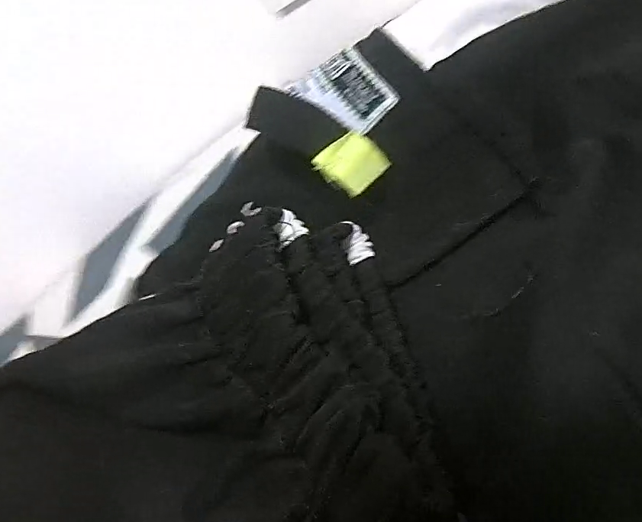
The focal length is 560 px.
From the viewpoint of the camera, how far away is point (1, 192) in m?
0.533

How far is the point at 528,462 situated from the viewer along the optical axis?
13.5 centimetres

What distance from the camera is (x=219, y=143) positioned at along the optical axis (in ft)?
1.695

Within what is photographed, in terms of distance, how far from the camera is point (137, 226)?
1.687ft

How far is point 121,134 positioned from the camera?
20.46 inches

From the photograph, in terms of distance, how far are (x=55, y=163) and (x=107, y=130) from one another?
0.065 metres

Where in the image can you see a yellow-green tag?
(350, 162)

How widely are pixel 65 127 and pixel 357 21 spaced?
0.934 feet

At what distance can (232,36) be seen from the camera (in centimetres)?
47.9

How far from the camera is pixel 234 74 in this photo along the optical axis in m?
0.501

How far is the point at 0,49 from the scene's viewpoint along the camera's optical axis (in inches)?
17.65

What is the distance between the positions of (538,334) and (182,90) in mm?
435

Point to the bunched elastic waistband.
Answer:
(335, 348)

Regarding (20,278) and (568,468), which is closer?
(568,468)

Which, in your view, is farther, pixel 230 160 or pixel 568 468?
pixel 230 160

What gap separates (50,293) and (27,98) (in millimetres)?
213

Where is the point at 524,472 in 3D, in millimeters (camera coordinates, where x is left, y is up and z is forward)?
(-52, -54, 134)

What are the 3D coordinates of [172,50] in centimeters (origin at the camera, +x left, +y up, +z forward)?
(13.5, 19.2, 47.9)
